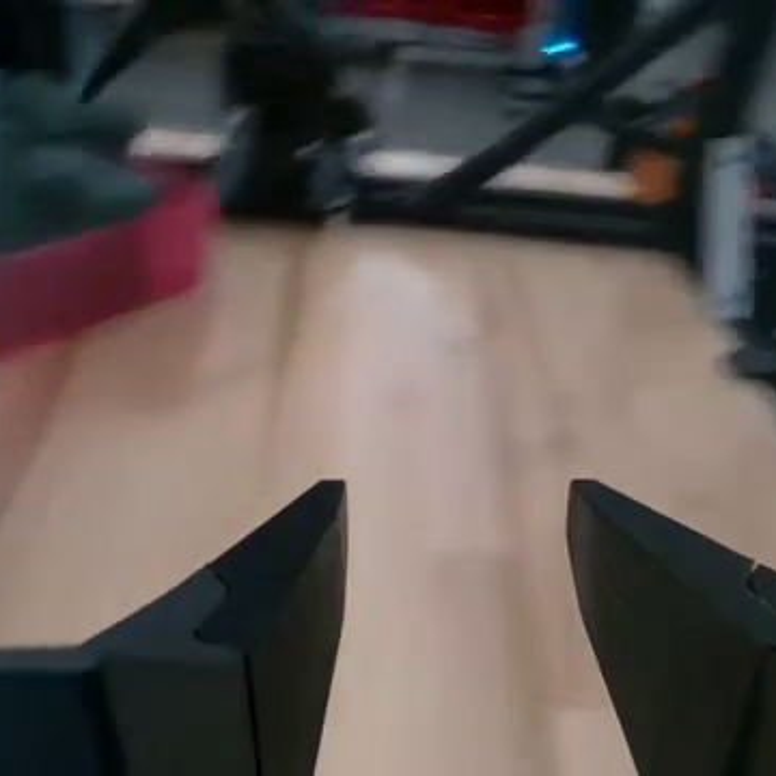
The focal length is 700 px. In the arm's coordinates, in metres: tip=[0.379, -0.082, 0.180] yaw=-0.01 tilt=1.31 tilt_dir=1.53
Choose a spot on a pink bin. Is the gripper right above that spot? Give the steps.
Pink bin: pixel (5, 292)
Where the gripper would land: below the image
Offset right in the image: about -0.227 m
Offset up in the image: about 0.287 m
Image right, in the arm's axes = (cos(yaw), sin(yaw)) = (cos(-0.01), sin(-0.01)) = (1.000, -0.010)
Image up, in the arm's axes = (-sin(yaw), cos(yaw)) = (0.010, 1.000)
Move = offset right * image right + offset up * image up = -0.227 * (1.000, -0.010) + 0.287 * (0.010, 1.000) = (-0.224, 0.289) m
New position = tip + move = (0.379, -0.082) + (-0.224, 0.289) = (0.155, 0.207) m
Length of the move = sqrt((-0.224)^2 + 0.289^2) = 0.366 m
Lined up (within 0.02 m)? 0.366 >= 0.02, so no
